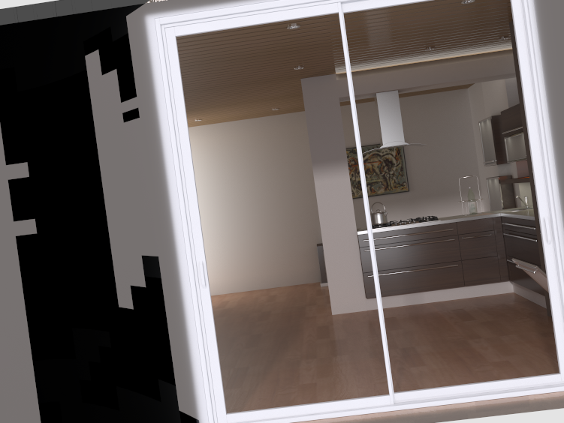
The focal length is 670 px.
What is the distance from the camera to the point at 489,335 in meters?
5.66

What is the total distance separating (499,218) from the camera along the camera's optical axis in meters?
7.36

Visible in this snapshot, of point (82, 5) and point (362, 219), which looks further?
point (362, 219)

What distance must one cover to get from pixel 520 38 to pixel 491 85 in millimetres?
4613

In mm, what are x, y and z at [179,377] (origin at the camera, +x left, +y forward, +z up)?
(637, 4166, -1036)

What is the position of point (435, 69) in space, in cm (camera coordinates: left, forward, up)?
(-172, 743, 159)

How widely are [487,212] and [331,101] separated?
2239 mm

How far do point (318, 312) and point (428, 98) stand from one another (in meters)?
4.28

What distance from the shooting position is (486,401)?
4073 mm

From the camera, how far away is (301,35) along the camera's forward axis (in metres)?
5.48

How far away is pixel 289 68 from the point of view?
6823mm

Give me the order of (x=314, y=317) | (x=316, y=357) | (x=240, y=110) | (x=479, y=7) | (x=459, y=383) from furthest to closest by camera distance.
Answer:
(x=240, y=110), (x=314, y=317), (x=316, y=357), (x=479, y=7), (x=459, y=383)

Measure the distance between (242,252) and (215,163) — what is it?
1.47 metres

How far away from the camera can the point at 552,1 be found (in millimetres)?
3988

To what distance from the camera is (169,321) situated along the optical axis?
416 cm

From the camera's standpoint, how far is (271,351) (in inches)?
242

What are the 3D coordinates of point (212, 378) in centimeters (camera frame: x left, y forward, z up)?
(43, 419, -105)

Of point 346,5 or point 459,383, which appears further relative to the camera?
point 459,383

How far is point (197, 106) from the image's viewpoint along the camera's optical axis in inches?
337

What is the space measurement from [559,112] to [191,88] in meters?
4.24

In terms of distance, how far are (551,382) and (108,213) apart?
9.62 ft

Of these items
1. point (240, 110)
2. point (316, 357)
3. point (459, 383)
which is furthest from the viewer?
point (240, 110)

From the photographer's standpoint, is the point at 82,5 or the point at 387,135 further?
the point at 387,135
